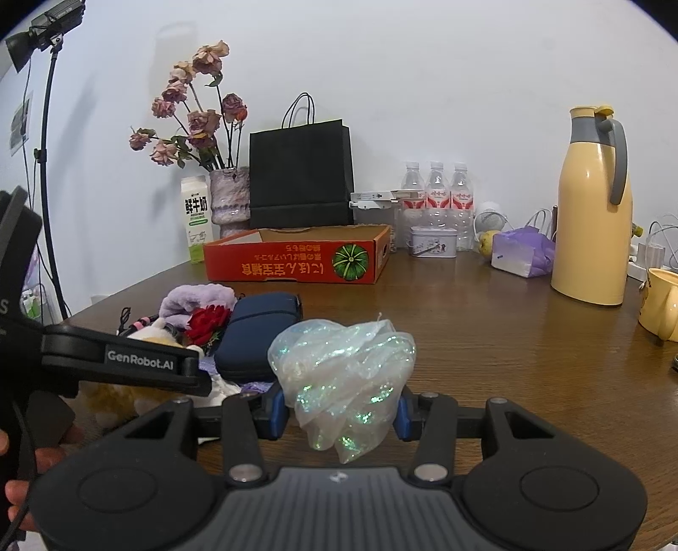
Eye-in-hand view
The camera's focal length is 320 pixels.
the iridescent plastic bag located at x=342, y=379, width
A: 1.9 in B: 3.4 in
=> A: 1.9 in
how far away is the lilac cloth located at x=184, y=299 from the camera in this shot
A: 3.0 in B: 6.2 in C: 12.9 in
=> C: 12.9 in
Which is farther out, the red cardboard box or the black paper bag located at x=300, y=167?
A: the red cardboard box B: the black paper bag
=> B: the black paper bag
